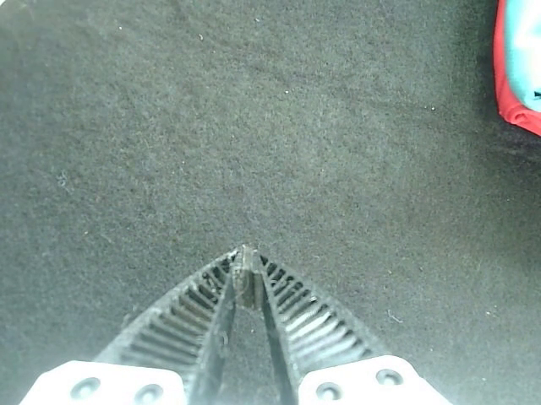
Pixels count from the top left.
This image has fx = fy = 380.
What is the direct line distance between point x=116, y=148 and point x=369, y=209?
(A) 47 millimeters
(B) 31 millimeters
(C) 71 millimeters
(D) 108 millimeters
(D) 108 millimeters
What is the direct line distance between point x=299, y=163 and point x=149, y=294?
(A) 80 millimeters
(B) 40 millimeters
(C) 20 millimeters
(D) 162 millimeters
(A) 80 millimeters
What is the direct line distance between point x=270, y=216 and point x=412, y=302?
(A) 48 millimeters
(B) 69 millimeters
(B) 69 millimeters
Less than 90 millimeters between the lens and point x=412, y=302?
(A) No
(B) Yes
(A) No
How far from the camera would you say point x=116, y=148 is?
(A) 261 millimeters
(B) 750 millimeters
(C) 443 millimeters
(D) 154 millimeters
(D) 154 millimeters
What is the distance between the camera and point x=149, y=294?
(A) 284 millimeters
(B) 144 millimeters
(C) 561 millimeters
(D) 1109 millimeters
(B) 144 millimeters
Please report the distance between the lens and point x=299, y=163.
(A) 165 millimeters
(B) 329 millimeters
(C) 82 millimeters
(A) 165 millimeters
Give the range difference of point x=270, y=216 relative to point x=300, y=322.
(A) 64 millimeters
(B) 419 millimeters
(C) 119 millimeters
(D) 224 millimeters
(A) 64 millimeters
